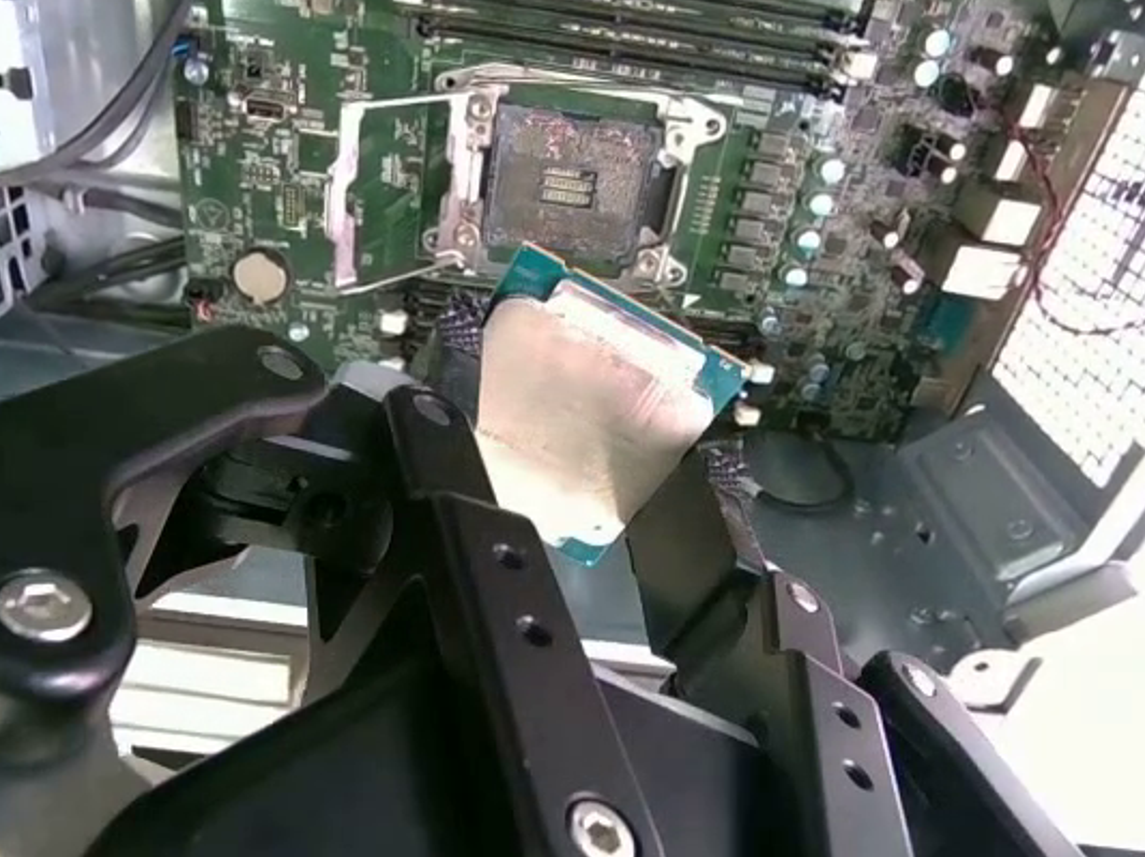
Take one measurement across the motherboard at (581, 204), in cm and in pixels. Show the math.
Actual size: about 30.4 cm
Opposite edges: (185, 204), (1038, 204)
Size in the image = 1038 - 185 = 853 px
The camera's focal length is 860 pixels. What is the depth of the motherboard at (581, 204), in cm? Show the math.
Distance from the camera = focal length * actual size / size in the image = 860 * 30.4 / 853 = 30.6 cm
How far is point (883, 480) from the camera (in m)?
0.327
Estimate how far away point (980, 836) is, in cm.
9.3
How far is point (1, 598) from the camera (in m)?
0.061
